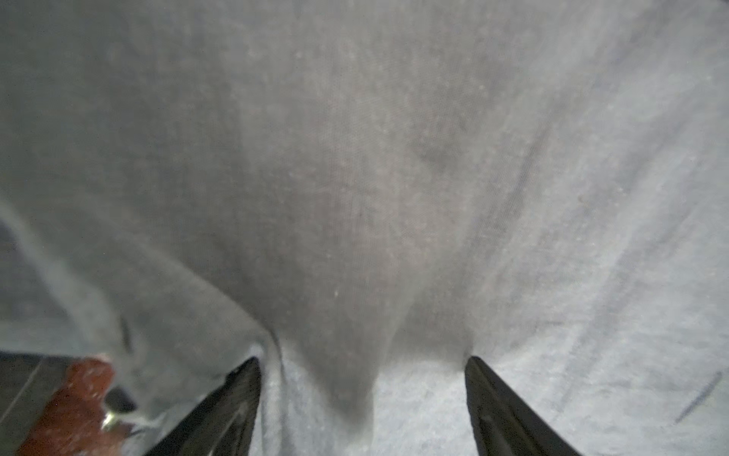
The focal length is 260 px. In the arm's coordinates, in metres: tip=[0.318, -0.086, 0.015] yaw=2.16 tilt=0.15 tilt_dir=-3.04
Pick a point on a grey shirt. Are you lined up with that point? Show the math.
Grey shirt: pixel (354, 157)
Where the gripper would land: (359, 358)
Offset right in the image ~ -0.001 m
Offset up in the image ~ 0.072 m
Image right, in the arm's axes = (cos(yaw), sin(yaw)) = (cos(2.16), sin(2.16)) = (-0.556, 0.831)
Image up, in the arm's axes = (-sin(yaw), cos(yaw)) = (-0.831, -0.556)
Move = offset right * image right + offset up * image up = -0.001 * (-0.556, 0.831) + 0.072 * (-0.831, -0.556) = (-0.059, -0.041) m
Goal = tip + move = (0.318, -0.086) + (-0.059, -0.041) = (0.259, -0.127) m
Distance to move = sqrt((-0.059)**2 + (-0.041)**2) = 0.072 m
Lined up (within 0.02 m)? 0.072 >= 0.02, so no
